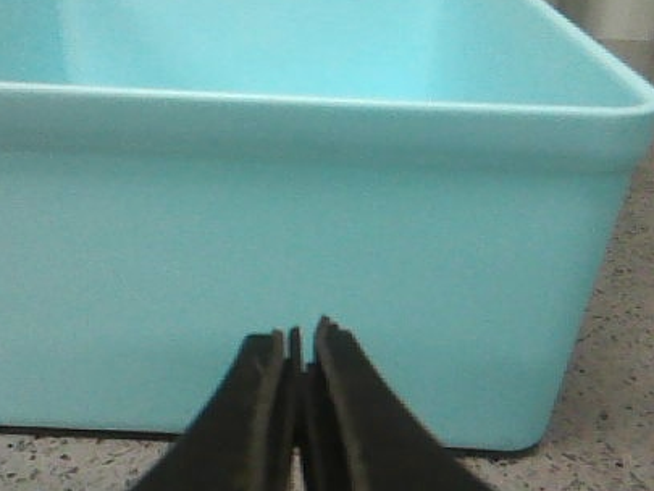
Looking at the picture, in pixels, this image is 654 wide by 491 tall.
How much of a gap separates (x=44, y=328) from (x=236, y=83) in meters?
0.31

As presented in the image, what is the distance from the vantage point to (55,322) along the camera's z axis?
7.80 inches

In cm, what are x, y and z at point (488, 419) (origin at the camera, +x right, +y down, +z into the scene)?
(4.2, 4.6, 21.5)

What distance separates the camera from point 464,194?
178 mm

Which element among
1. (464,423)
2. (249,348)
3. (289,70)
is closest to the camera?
(249,348)

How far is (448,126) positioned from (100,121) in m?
0.07

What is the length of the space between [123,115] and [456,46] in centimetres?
27.2

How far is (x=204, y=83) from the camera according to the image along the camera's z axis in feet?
1.58

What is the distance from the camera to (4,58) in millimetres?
380

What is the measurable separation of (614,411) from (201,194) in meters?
0.14

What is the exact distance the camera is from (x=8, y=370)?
8.15 inches

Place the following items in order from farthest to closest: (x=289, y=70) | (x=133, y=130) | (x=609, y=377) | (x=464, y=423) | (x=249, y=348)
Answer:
1. (x=289, y=70)
2. (x=609, y=377)
3. (x=464, y=423)
4. (x=133, y=130)
5. (x=249, y=348)

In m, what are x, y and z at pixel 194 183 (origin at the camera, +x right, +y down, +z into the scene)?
(-0.030, -0.014, 0.176)

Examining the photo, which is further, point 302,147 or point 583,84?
point 583,84

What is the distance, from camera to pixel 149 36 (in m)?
0.47

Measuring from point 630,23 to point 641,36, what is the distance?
1.8 centimetres

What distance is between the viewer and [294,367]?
0.398ft

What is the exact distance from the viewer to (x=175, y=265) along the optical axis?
0.619ft

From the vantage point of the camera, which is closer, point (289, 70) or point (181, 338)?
point (181, 338)

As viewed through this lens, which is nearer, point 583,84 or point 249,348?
point 249,348

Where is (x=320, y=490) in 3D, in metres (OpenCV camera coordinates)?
(-0.001, 0.032, 0.106)

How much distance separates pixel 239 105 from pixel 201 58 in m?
0.33

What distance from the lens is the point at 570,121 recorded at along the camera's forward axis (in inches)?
6.58
